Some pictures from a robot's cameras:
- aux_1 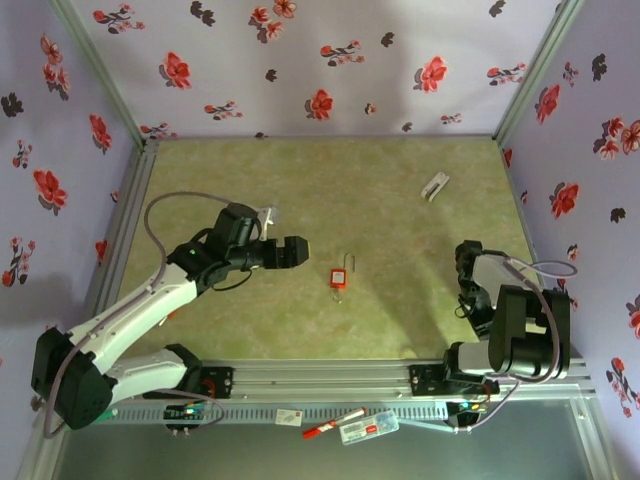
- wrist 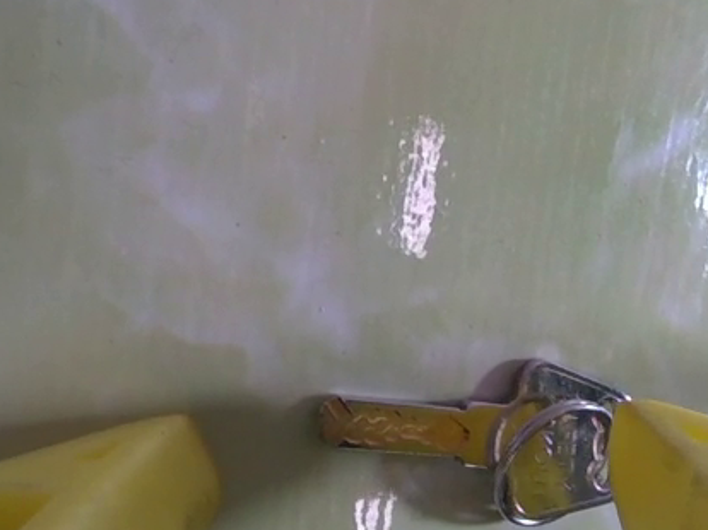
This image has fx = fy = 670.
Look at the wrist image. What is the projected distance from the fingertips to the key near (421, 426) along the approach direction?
0.6 cm
